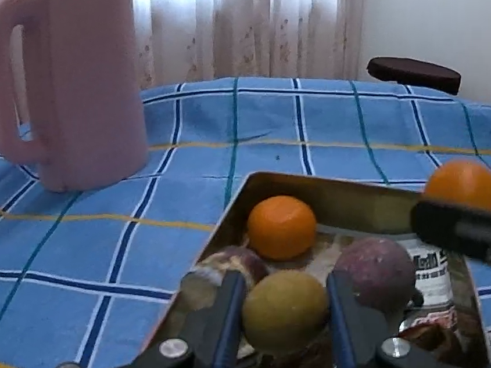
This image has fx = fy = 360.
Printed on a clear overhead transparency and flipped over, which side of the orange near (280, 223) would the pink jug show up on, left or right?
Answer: right
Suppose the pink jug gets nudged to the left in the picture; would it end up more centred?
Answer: no
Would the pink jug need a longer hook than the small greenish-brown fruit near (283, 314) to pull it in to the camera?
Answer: yes
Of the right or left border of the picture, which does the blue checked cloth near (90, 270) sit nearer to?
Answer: left
